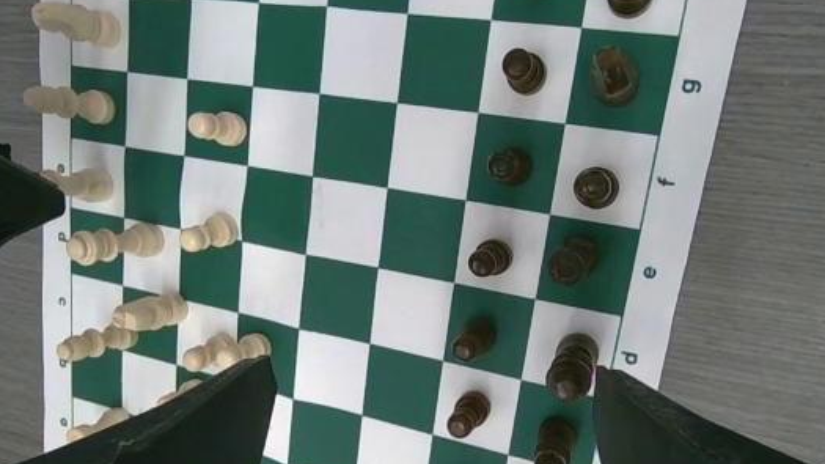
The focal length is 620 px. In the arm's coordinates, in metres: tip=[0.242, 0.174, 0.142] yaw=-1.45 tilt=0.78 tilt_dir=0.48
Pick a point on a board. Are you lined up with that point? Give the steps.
Board: pixel (355, 46)
Spot straight below the gripper: (530, 306)
Error right in the picture: about -0.079 m
Error up in the picture: about 0.111 m
Picture right, in the arm's axes = (cos(yaw), sin(yaw)) = (cos(-1.45), sin(-1.45)) = (0.121, -0.993)
Picture up, in the arm's axes = (-sin(yaw), cos(yaw)) = (0.993, 0.121)
Move = error right * picture right + error up * picture up = -0.079 * (0.121, -0.993) + 0.111 * (0.993, 0.121) = (0.101, 0.092) m
Goal = tip + move = (0.242, 0.174) + (0.101, 0.092) = (0.343, 0.266) m
Length of the move = sqrt(0.101^2 + 0.092^2) = 0.137 m
Lined up (within 0.02 m)? 0.137 >= 0.02, so no
